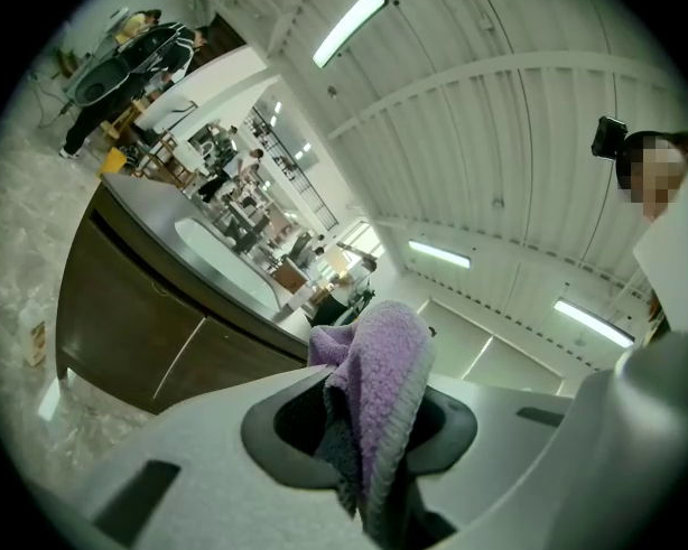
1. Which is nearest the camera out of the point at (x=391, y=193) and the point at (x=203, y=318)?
point at (x=203, y=318)
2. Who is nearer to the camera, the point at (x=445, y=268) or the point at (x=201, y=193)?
point at (x=201, y=193)
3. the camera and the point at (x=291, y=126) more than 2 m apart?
yes
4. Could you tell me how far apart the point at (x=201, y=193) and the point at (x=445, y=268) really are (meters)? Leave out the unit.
5.02
